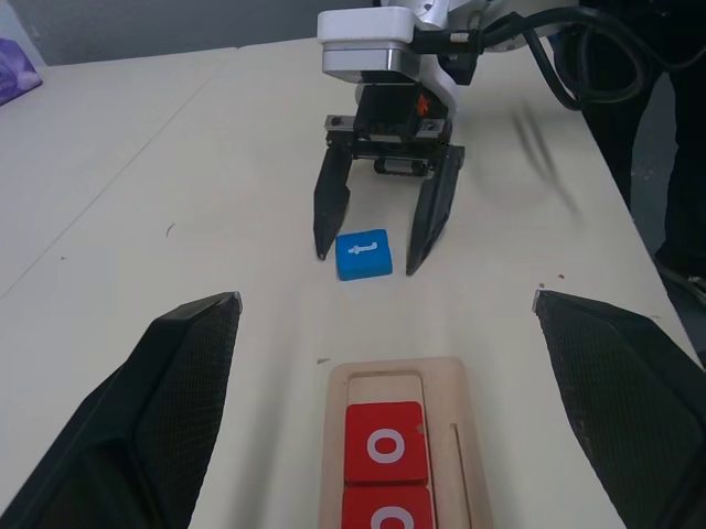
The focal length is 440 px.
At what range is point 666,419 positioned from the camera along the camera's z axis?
6.2 centimetres

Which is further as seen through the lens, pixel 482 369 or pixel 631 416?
pixel 482 369

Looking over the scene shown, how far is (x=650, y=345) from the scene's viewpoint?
0.069 meters

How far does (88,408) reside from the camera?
6.1 cm

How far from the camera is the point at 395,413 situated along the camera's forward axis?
0.179 meters

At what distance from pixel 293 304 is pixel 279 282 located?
0.022 m

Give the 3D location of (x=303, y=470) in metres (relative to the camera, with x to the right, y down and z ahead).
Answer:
(-0.020, 0.084, 0.178)

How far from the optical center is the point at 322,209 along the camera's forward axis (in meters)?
0.268

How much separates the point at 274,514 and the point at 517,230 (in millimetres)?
202

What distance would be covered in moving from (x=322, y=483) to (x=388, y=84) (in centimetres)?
20.0

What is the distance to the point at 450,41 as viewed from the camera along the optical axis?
194 mm

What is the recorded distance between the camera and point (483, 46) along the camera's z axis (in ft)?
0.665

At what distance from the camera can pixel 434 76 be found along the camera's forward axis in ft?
0.777

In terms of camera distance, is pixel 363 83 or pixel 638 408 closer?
pixel 638 408

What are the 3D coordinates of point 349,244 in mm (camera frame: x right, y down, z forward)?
(-2, -14, 260)

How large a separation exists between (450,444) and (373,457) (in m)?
0.032

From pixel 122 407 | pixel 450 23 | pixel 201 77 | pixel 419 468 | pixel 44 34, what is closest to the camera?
pixel 122 407
